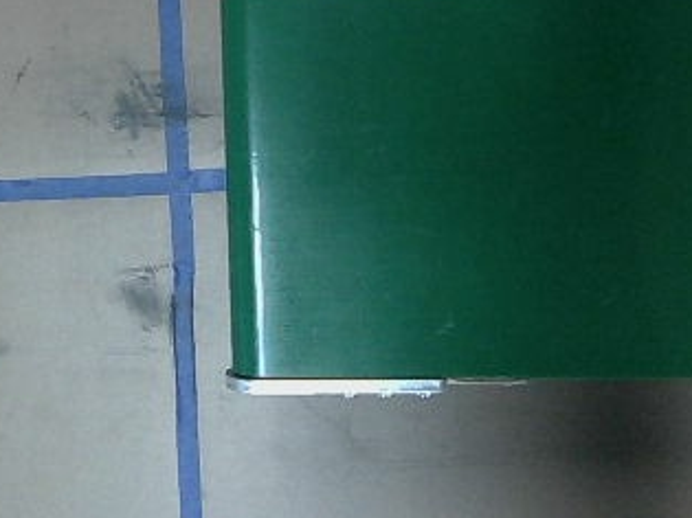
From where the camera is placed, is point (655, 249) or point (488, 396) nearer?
point (655, 249)

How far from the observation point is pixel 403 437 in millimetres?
470

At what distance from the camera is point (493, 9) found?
14.72 inches

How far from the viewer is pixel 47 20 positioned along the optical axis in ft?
1.437

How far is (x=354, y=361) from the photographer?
393 millimetres

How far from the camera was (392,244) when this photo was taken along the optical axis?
0.387 metres

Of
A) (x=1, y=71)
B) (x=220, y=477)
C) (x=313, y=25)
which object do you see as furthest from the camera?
(x=220, y=477)

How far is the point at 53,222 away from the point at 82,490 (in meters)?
0.127

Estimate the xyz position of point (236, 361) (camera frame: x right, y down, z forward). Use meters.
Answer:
(-0.043, 0.040, 0.395)

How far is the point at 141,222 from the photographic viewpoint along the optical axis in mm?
453

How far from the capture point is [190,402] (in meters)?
0.467

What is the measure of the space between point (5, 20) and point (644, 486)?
0.352 meters

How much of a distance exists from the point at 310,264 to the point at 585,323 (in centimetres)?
10.3

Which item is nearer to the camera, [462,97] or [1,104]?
[462,97]

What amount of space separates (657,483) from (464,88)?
0.685 ft

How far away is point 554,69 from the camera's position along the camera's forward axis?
0.378 meters

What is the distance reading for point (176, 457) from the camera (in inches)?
18.55

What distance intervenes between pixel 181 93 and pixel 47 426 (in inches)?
6.62

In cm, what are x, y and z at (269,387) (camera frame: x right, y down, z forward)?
(-3.0, 4.9, 39.4)

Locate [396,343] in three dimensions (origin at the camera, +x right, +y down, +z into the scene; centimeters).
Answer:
(1.9, 3.2, 39.2)

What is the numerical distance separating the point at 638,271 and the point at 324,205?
0.384 feet

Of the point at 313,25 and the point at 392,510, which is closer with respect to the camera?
the point at 313,25

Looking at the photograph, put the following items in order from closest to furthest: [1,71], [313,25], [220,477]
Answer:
1. [313,25]
2. [1,71]
3. [220,477]
